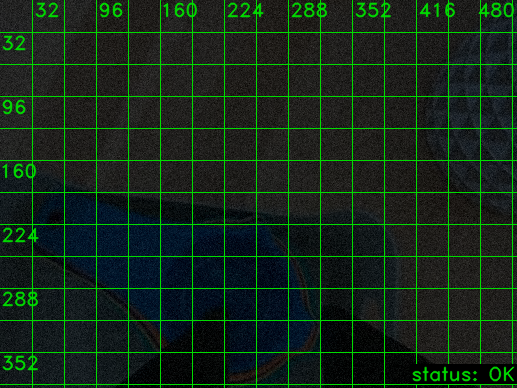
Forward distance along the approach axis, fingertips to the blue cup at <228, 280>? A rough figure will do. 0.10 m.
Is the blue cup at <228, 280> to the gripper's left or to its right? Left.
